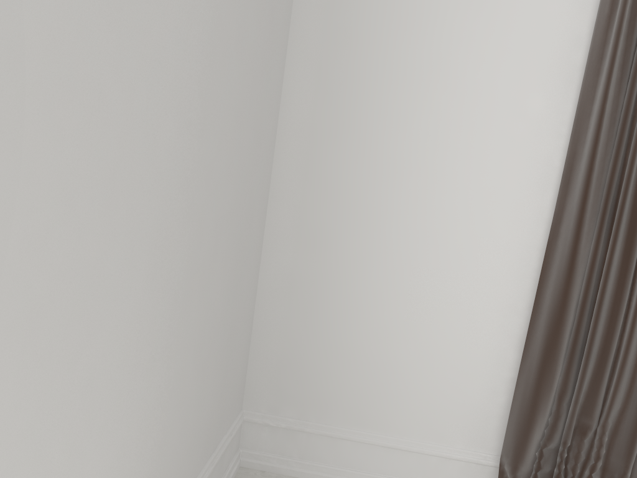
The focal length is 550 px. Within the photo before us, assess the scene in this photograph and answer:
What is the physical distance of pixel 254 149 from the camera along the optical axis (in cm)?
169

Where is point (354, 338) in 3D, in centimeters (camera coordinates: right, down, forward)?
(13, 36, 200)

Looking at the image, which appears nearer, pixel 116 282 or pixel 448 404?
pixel 116 282

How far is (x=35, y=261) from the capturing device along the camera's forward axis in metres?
0.68

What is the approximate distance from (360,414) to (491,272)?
2.29 feet

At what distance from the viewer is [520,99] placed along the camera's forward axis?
187 centimetres

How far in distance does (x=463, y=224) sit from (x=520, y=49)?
0.62 m

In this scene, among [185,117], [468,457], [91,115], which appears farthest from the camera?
[468,457]

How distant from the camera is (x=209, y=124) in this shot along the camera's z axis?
4.08ft

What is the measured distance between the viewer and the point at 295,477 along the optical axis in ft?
6.70

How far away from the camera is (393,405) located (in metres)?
2.00

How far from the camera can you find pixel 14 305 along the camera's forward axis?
65 cm

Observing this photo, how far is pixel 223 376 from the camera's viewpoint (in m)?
1.71

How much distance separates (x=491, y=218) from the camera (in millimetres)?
1909

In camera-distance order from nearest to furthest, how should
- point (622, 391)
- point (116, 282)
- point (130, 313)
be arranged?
1. point (116, 282)
2. point (130, 313)
3. point (622, 391)

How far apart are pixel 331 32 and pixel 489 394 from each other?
1.39m

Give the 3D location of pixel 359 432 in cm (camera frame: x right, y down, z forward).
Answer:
(15, 71, 202)

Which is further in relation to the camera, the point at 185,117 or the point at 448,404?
the point at 448,404

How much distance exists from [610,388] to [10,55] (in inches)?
75.0

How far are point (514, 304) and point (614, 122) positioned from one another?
67 cm

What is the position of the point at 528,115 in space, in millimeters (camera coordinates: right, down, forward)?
(711, -418, 1867)

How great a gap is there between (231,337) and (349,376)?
0.51 meters

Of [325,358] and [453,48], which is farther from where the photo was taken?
[325,358]
